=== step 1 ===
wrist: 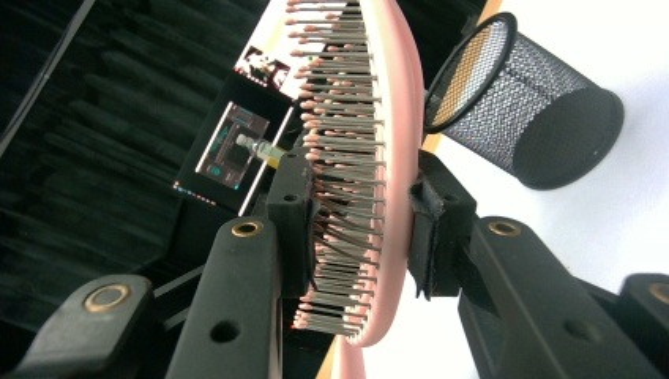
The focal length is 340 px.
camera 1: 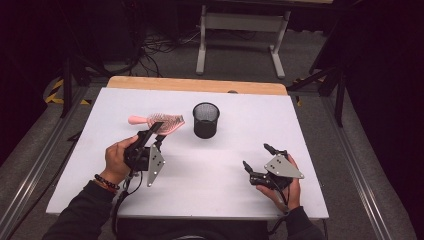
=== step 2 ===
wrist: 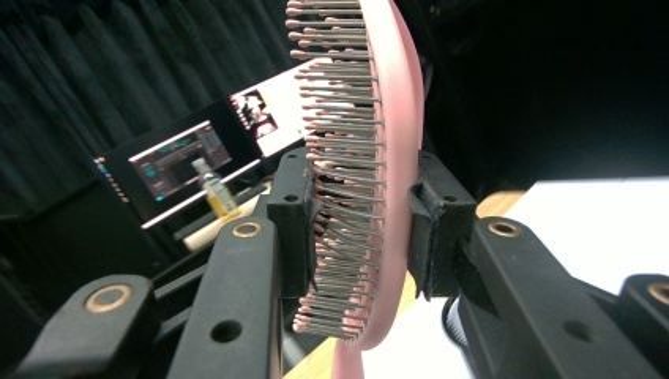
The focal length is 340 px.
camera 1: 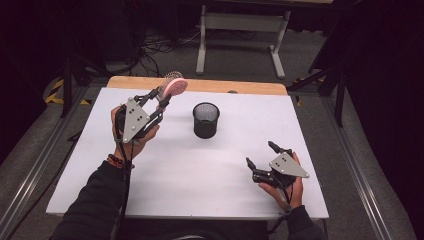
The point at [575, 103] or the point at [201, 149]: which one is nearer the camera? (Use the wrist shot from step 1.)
The point at [575, 103].
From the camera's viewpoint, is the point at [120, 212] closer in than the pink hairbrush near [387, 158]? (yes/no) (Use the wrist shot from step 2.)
No.
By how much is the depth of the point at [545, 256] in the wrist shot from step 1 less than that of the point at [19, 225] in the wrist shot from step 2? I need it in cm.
130.6 centimetres.
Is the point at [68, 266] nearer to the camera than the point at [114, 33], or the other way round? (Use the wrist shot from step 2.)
The point at [68, 266].
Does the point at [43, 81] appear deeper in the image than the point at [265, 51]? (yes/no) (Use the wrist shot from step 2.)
No.
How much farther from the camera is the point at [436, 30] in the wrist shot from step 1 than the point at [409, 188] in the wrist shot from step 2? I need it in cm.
205.8 centimetres.
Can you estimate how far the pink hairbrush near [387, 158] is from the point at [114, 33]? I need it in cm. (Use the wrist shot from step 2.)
217.3 centimetres.
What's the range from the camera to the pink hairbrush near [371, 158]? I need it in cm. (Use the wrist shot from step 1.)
9.9 centimetres.
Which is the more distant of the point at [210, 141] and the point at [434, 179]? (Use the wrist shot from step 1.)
The point at [210, 141].
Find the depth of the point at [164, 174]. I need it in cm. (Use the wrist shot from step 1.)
191.1 centimetres.
